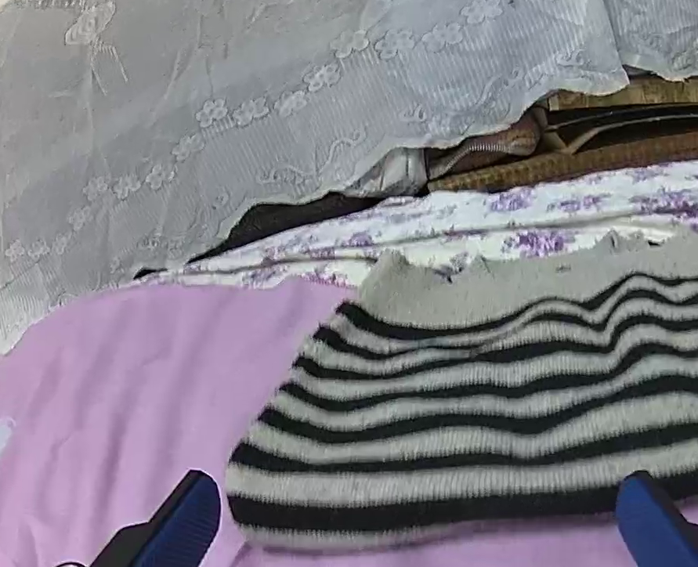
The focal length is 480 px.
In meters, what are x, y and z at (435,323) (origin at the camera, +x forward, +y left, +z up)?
(0.347, -0.063, -0.029)

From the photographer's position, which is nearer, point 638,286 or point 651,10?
point 638,286

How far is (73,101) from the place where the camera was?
2.150 ft

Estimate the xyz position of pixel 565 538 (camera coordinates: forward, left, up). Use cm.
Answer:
(15.7, -8.4, -10.0)

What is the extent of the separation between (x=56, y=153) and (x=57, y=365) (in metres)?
0.375

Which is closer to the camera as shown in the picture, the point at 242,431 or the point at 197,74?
the point at 242,431

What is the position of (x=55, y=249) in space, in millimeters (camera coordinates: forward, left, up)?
(747, 529, 76)

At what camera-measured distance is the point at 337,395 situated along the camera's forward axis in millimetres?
292

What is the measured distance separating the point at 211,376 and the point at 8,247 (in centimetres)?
64.6

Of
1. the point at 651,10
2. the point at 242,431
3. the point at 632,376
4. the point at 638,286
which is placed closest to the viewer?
the point at 632,376

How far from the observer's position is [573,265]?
36.2 cm

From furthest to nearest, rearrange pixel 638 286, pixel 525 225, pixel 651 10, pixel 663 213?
pixel 651 10 → pixel 525 225 → pixel 663 213 → pixel 638 286

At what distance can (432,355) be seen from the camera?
11.63 inches

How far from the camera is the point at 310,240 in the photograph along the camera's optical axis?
569mm

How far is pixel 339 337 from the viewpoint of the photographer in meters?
0.340

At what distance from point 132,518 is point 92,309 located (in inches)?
17.82

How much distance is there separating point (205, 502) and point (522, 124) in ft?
2.142

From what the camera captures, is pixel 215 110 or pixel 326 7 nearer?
pixel 326 7

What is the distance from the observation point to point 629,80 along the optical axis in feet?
1.695

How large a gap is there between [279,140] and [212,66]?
0.514 ft

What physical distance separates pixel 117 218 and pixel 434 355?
0.644 meters

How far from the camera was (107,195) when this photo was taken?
718 millimetres

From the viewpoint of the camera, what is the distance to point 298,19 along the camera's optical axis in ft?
1.975
